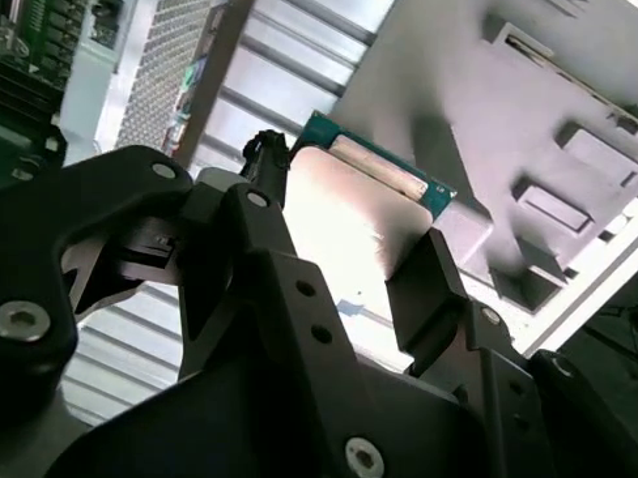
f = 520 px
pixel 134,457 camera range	59 mm
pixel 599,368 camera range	1497 mm
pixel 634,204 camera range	383 mm
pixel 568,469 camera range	97 mm
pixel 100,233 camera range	88 mm
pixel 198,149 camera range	394 mm
